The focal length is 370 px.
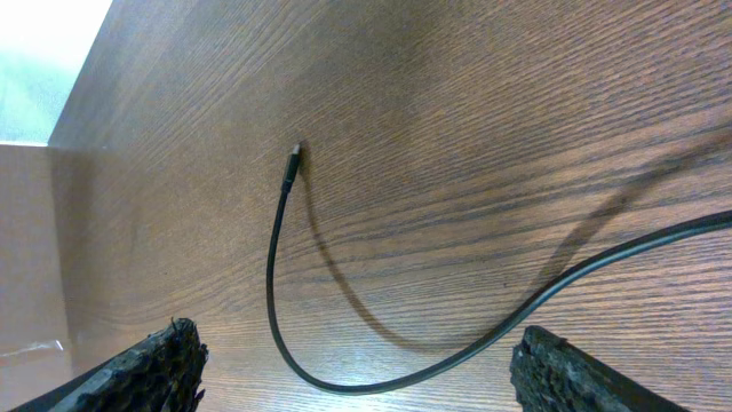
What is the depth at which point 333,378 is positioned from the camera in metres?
0.236

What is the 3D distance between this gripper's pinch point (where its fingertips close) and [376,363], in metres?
0.131

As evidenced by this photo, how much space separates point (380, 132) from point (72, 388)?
0.172 meters

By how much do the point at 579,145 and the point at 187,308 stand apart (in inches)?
14.52

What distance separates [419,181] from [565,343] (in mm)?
120

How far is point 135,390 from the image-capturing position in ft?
0.225

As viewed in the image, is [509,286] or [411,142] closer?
[509,286]

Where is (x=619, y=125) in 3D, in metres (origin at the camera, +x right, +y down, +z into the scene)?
(0.094, -0.029, 0.134)

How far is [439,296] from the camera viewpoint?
0.184 m

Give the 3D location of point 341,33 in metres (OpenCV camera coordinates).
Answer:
(-0.013, -0.104, 0.225)

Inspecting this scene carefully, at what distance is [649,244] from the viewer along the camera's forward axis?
0.410 ft

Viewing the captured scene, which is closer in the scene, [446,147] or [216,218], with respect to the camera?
[446,147]

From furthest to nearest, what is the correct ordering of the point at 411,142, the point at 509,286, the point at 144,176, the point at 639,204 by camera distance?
the point at 144,176 → the point at 411,142 → the point at 509,286 → the point at 639,204

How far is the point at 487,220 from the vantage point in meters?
0.168

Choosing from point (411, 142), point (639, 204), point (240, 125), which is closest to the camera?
point (639, 204)

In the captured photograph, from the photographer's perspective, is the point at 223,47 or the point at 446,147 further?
the point at 223,47

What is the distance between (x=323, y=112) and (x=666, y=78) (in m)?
0.170

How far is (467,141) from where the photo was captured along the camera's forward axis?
173 millimetres

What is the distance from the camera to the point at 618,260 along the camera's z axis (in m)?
0.132

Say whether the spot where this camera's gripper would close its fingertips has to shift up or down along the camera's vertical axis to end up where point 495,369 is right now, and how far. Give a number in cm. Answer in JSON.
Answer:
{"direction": "down", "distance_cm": 4.0}

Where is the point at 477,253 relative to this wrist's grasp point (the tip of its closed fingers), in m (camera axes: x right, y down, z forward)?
(0.053, -0.012, 0.076)

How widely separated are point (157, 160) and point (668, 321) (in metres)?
0.451

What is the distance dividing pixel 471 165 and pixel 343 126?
0.087 m

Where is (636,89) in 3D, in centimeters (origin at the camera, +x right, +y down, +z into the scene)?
(9.7, -4.1, 13.1)

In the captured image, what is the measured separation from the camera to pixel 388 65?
20.2cm

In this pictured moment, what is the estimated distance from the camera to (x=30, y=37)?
20.57 inches

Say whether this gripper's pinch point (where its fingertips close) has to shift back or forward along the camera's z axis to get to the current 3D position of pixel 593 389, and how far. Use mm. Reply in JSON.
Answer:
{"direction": "back", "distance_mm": 30}
